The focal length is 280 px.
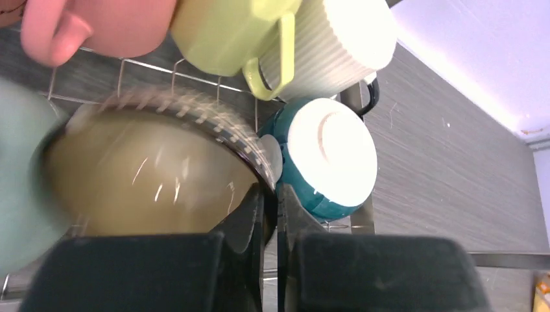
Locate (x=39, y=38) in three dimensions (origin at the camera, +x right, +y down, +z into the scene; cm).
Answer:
(-12.0, -6.1, 14.2)

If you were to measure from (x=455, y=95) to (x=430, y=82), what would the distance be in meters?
0.092

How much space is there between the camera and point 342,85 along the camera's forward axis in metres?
0.240

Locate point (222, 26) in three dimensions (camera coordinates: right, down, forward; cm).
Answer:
(-3.6, -9.0, 19.3)

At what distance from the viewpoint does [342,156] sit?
0.210m

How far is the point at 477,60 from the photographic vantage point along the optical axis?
561 millimetres

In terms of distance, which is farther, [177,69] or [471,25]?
[471,25]

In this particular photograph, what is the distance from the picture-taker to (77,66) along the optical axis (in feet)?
0.768

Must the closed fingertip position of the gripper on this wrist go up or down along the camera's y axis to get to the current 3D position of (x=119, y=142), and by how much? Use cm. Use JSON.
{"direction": "up", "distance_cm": 2.5}

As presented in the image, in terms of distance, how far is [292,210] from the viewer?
10.3 centimetres

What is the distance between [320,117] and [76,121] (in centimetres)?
15.6

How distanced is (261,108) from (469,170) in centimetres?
48.1

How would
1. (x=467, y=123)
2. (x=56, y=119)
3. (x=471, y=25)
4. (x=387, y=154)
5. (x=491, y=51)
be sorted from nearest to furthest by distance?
(x=56, y=119) → (x=387, y=154) → (x=471, y=25) → (x=491, y=51) → (x=467, y=123)

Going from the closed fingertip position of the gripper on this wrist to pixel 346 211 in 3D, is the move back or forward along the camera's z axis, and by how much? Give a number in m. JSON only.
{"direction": "forward", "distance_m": 0.074}

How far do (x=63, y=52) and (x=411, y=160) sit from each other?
1.488ft

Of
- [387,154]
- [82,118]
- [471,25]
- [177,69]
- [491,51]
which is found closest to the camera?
[82,118]

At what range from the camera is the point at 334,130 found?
213 mm

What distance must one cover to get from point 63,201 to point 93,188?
0.066 feet

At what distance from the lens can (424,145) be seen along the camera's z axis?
1.576 ft

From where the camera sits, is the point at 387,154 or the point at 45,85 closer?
the point at 45,85

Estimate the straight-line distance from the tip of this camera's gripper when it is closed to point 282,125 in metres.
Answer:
0.083

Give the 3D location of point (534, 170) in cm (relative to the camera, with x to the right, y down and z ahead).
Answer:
(68.1, 3.3, 72.8)

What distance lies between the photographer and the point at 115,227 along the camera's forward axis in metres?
0.145

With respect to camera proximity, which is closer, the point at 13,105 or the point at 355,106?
the point at 13,105

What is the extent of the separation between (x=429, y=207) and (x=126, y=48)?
456 mm

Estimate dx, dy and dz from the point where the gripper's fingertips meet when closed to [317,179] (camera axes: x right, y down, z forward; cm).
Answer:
(3.4, -0.2, 5.6)

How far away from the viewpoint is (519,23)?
1.568 ft
